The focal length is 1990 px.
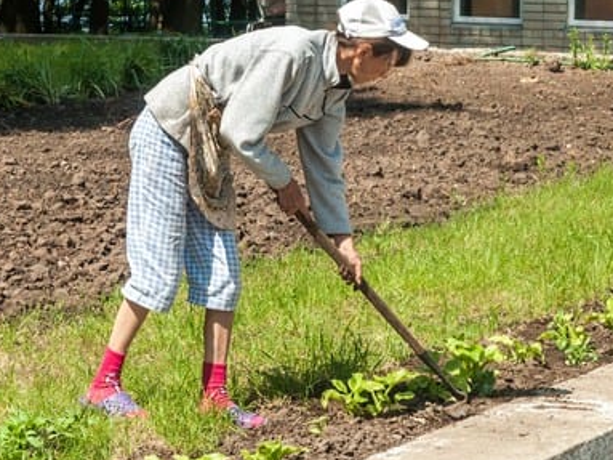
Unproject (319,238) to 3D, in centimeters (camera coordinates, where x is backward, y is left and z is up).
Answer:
(-612, -4, -2)

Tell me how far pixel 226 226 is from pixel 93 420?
2.61 ft

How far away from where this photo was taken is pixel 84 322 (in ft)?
26.6

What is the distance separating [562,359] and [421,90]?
10.8 meters

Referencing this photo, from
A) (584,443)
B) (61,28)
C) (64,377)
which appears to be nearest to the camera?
(584,443)

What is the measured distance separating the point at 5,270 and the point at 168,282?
3046mm

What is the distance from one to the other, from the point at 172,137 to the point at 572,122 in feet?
29.2

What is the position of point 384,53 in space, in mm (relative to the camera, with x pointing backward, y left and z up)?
(-6021, -236, 533)

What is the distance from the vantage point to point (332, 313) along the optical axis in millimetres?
7877

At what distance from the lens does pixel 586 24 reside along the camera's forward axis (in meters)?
26.1

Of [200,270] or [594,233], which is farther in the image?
[594,233]

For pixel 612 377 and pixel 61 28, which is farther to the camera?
pixel 61 28

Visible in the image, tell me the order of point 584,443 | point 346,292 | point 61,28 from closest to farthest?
1. point 584,443
2. point 346,292
3. point 61,28

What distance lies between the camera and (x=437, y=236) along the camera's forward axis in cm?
987

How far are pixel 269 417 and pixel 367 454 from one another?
1.81 ft

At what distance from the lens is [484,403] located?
6210 mm

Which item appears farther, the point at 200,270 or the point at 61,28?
the point at 61,28

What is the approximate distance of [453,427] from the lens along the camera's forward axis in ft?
18.8

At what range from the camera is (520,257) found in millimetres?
8889

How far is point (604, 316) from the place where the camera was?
735 centimetres

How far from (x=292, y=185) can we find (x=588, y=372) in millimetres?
1223

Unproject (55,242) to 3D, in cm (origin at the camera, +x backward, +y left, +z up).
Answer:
(-978, 121, -6)

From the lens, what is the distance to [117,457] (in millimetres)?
5626
